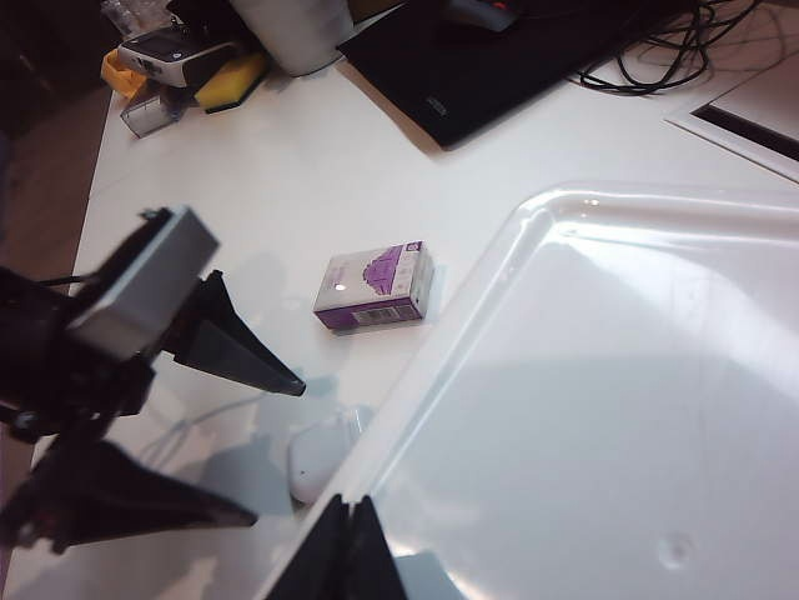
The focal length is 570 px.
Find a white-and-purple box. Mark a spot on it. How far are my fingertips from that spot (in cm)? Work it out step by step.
Where the fingertips would meet: pixel (353, 519), depth ≈ 9.6 cm
White-and-purple box: pixel (378, 286), depth ≈ 38.0 cm
Ahead = object depth − fingertip depth = 38.0 − 9.6 = 28.4 cm
Right of the fingertips ≈ -1.0 cm
Down from the fingertips ≈ -4.5 cm
Straight-line distance = √(ahead² + right² + down²) = √(28.4² + (-1.0)² + (-4.5)²) = 28.8 cm
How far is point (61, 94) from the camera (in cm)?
340.4
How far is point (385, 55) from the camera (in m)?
0.670
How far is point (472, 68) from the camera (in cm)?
56.4
